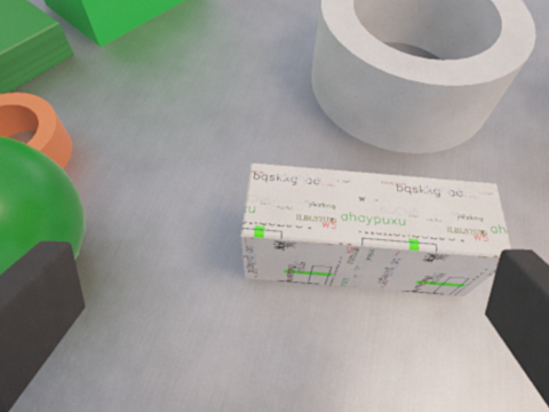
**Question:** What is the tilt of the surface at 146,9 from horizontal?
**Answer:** roughly 90°

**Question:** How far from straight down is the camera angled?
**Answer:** roughly 31°

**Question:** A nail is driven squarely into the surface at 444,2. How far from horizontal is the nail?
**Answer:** roughly 0°

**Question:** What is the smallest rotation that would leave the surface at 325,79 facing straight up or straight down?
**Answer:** roughly 90°

